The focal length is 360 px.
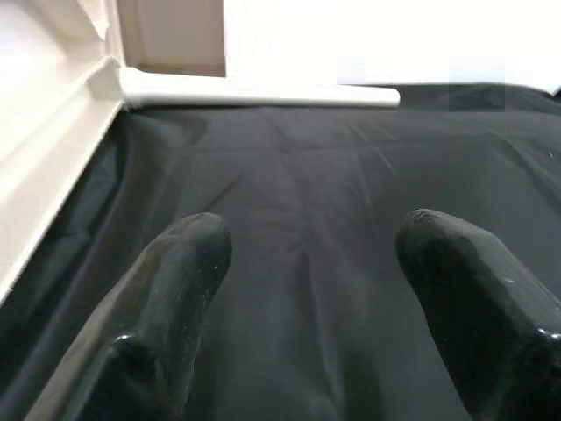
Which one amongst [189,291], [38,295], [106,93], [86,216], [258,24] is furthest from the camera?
[258,24]

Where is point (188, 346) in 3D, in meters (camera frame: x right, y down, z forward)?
(-0.019, 0.026, 0.068)

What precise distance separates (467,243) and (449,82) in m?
0.676

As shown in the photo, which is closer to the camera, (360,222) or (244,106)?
(360,222)

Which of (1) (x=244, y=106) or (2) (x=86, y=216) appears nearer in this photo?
(2) (x=86, y=216)

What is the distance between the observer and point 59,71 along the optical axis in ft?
0.886

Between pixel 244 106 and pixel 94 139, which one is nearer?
pixel 94 139

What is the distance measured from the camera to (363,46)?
0.602 meters

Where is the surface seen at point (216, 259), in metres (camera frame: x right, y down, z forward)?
(-0.017, 0.012, 0.087)

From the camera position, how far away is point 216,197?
0.903 ft

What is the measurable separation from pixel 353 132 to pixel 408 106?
0.597ft

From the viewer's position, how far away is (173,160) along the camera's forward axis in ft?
1.062

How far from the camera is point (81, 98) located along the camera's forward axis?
0.310m

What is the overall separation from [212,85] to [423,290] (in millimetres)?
440

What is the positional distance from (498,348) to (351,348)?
10.6cm

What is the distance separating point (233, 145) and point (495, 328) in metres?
0.328

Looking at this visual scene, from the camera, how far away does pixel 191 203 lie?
26.7 cm

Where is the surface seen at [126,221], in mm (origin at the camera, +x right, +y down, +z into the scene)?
(-109, 9, 244)

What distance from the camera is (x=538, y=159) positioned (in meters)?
0.394

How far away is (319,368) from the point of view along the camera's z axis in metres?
0.151

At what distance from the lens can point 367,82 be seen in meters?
0.634

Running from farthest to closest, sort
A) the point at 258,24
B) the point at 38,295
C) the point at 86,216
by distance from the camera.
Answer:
the point at 258,24 → the point at 86,216 → the point at 38,295

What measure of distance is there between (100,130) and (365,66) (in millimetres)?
456
